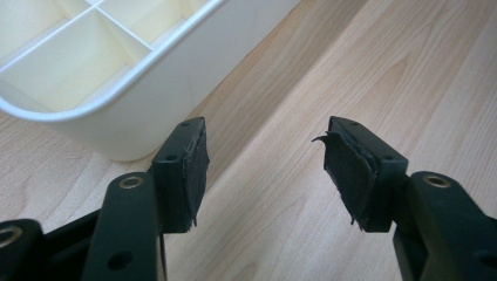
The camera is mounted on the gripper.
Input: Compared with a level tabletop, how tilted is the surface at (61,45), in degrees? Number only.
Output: 83
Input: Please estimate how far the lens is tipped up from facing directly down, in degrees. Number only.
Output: 21
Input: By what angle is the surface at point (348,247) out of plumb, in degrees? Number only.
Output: 90
